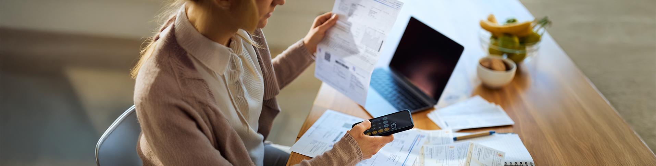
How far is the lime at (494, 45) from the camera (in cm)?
146.7
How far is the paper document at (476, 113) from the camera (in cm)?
118.8
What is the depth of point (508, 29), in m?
1.431
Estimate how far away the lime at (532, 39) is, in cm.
144.2
